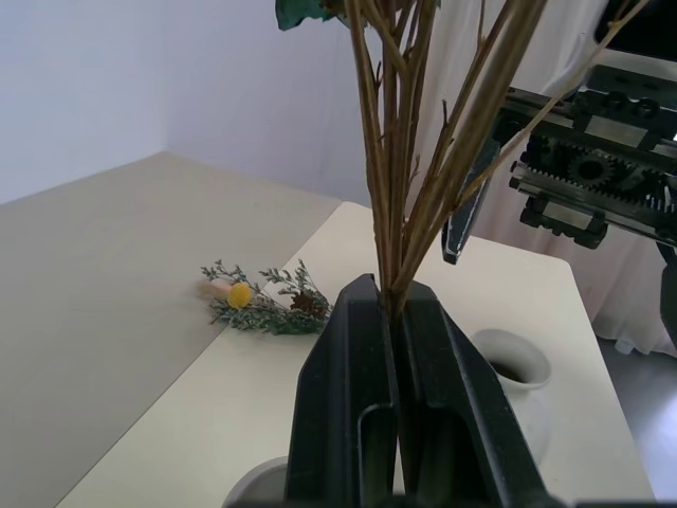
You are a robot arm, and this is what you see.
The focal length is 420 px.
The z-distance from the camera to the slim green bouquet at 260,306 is 43.4cm.
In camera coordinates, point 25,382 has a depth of 34.2cm.
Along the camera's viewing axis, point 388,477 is 6.5cm out.
